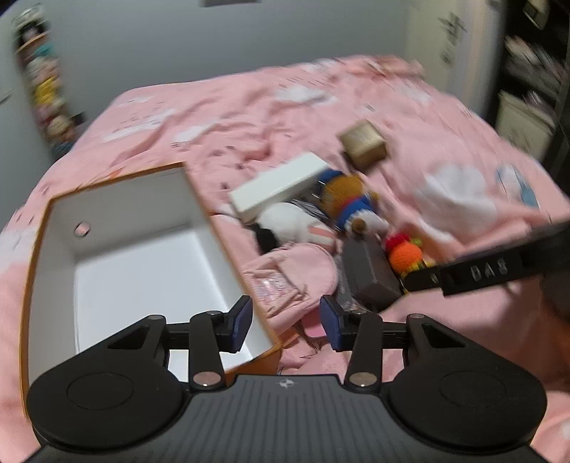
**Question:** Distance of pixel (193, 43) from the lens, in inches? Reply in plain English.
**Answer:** Close to 59.0 in.

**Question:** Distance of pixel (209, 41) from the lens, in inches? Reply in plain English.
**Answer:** Close to 60.0 in.

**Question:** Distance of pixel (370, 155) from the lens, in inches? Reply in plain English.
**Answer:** Close to 15.0 in.

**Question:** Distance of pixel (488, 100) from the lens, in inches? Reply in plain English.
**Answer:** Close to 58.9 in.

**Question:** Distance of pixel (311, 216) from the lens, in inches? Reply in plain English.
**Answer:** Close to 14.2 in.

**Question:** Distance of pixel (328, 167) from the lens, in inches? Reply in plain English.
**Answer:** Close to 15.9 in.

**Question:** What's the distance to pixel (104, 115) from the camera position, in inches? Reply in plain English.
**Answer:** Approximately 32.0 in.

